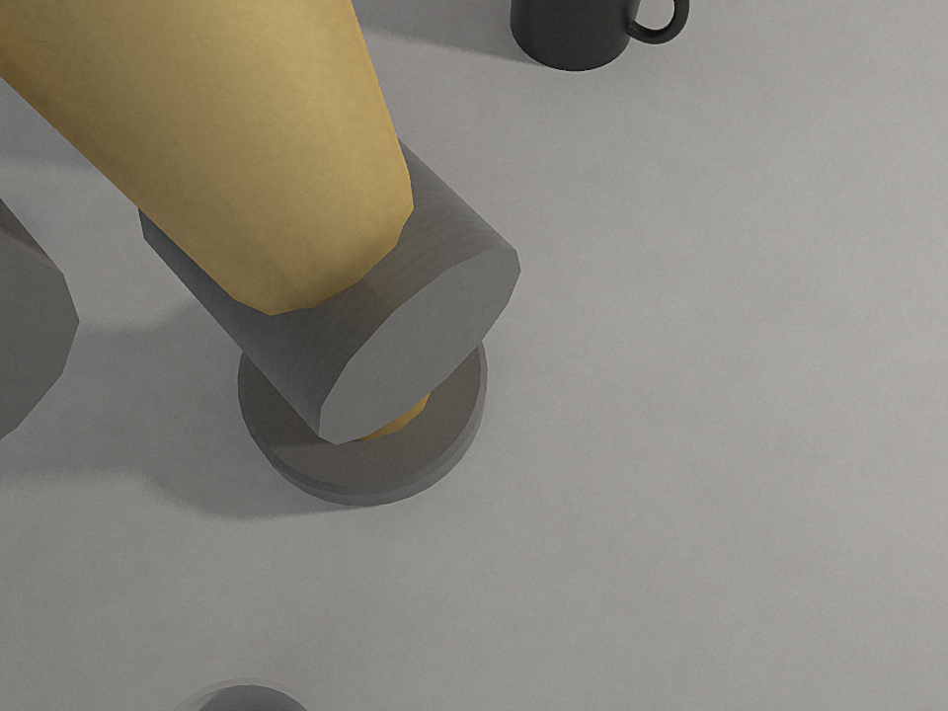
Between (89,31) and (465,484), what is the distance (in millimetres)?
369

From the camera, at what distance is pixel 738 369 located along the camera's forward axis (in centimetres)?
52.4

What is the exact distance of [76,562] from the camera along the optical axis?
47.0 centimetres

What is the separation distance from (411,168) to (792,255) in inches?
12.80

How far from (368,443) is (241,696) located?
141 mm

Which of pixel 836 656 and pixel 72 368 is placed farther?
pixel 72 368

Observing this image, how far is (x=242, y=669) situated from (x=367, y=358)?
236 millimetres

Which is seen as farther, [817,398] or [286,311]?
[817,398]

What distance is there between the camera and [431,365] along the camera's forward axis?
36.4 centimetres

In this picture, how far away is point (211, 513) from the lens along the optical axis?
48.3 cm

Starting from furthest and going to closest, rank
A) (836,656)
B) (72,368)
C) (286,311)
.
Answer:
(72,368)
(836,656)
(286,311)

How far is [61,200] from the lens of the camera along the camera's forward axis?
1.831ft

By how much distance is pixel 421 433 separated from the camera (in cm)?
46.7

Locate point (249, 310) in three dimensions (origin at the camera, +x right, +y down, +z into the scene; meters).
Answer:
(-0.083, -0.017, 0.316)

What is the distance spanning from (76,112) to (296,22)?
51mm

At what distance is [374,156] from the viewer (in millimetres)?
256

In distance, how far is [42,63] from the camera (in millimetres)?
165

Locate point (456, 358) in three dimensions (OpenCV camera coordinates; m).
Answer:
(-0.008, 0.002, 0.384)

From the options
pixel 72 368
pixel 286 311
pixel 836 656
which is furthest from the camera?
pixel 72 368

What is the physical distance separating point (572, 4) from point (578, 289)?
18.6cm

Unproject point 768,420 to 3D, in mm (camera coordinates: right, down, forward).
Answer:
(178, 39, 512)

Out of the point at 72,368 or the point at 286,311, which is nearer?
the point at 286,311

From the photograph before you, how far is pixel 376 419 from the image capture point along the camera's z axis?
1.194 feet
